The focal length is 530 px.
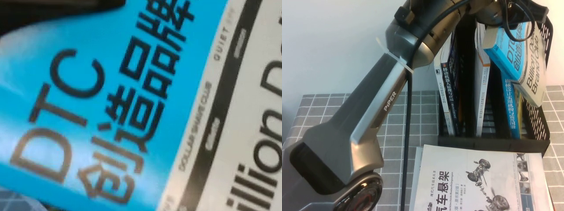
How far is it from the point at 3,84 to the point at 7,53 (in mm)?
13

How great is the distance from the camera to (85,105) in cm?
22.7

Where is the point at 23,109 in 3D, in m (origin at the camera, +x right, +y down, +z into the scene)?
(-0.047, 0.002, 0.217)

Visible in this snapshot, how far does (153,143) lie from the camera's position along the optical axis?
23.5 centimetres

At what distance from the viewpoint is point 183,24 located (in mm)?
258

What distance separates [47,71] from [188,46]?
0.229 ft

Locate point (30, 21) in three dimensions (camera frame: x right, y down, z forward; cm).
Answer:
(-4.4, -3.4, 22.4)

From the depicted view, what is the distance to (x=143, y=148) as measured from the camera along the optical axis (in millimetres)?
232

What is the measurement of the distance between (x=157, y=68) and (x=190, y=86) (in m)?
0.018

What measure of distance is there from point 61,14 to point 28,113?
0.044 meters

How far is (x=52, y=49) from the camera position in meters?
0.227

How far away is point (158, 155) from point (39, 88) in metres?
0.058

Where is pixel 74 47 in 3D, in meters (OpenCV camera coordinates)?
(-0.028, -0.024, 0.231)

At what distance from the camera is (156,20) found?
0.252 metres

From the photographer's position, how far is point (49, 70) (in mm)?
224

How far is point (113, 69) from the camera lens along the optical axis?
0.771 ft

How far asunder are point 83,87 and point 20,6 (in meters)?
0.040

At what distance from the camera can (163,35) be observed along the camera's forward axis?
0.251m
